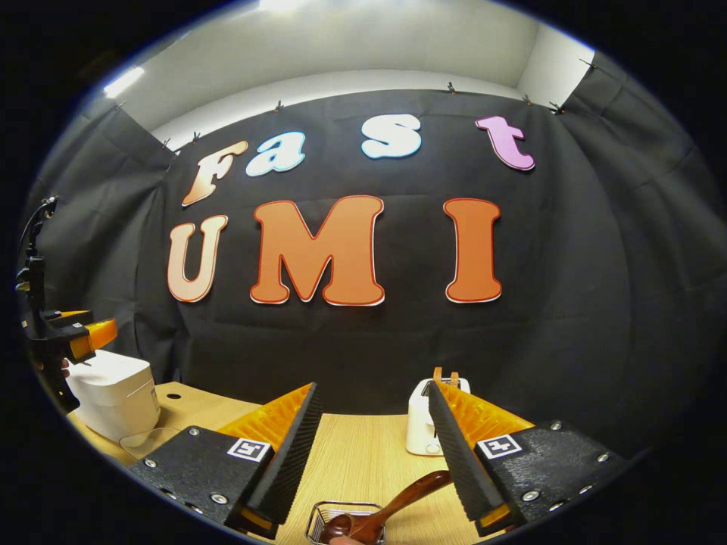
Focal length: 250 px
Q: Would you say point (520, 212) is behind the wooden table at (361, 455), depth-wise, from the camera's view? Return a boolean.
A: True
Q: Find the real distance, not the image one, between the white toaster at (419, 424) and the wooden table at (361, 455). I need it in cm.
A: 18.9cm
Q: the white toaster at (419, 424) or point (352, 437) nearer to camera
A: The white toaster at (419, 424)
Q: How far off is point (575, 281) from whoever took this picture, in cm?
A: 57.8cm
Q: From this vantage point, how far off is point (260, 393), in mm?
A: 690mm
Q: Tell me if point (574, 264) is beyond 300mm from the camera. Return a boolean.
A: True
